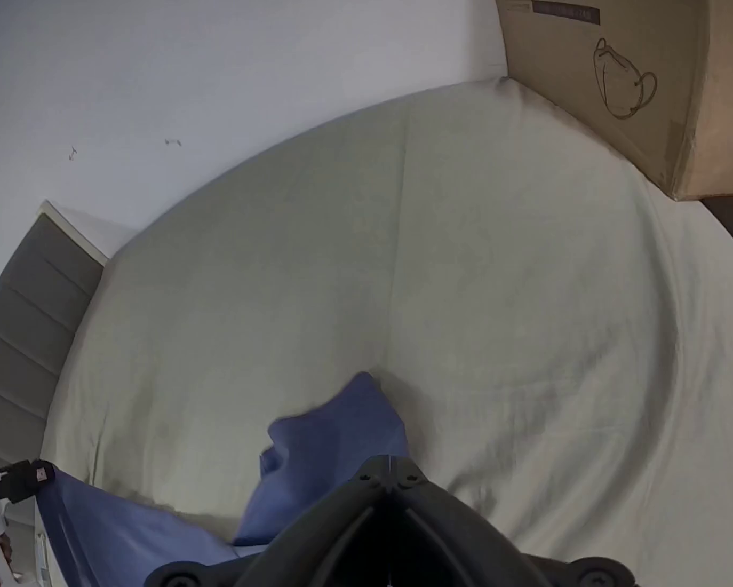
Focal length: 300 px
Operator: Give me the depth of the point at (329, 436). Report lengths in cm.
Robot: 22.3 cm
Operator: What is the distance between the point at (132, 312) and the point at (427, 468), measured point to point, in cm?
Robot: 63.3 cm
Operator: the depth at the point at (132, 312), in cm?
Robot: 51.6 cm
Operator: What's the z-distance of the point at (196, 197) from the camera, in cm?
Robot: 74.7 cm
Operator: distance from camera to the point at (154, 256), in cm?
Robot: 62.8 cm
Operator: Estimate, in the real 3D scene, the distance from the point at (154, 256) to the point at (196, 197). Report lengths in cm.
Robot: 21.7 cm
Operator: So how far away from us is the point at (427, 468) in this picture, in cm?
Robot: 19.2 cm
